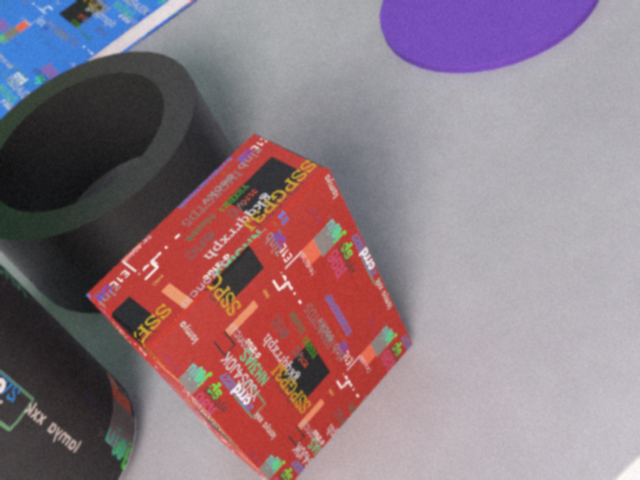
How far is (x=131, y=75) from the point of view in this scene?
0.362 m

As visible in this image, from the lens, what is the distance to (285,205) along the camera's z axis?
0.727 feet

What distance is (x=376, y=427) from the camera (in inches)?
10.78

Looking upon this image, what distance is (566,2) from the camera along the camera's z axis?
364mm

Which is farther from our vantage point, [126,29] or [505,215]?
[126,29]

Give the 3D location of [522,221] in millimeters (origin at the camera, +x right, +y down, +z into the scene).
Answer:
(71, -7, 305)

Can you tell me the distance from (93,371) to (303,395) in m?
0.075

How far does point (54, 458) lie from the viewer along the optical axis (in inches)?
10.37

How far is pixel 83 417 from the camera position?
0.891 feet

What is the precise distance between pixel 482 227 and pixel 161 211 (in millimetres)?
117

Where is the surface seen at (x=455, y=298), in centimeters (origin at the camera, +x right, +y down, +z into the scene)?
(4.6, 2.0, 29.4)

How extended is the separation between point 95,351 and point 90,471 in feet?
0.221

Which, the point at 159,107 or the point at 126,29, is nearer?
the point at 159,107

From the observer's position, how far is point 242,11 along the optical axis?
45.2 cm

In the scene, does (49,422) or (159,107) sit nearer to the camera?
(49,422)

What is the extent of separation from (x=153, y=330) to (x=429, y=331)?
0.111 meters

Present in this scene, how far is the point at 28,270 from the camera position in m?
0.336
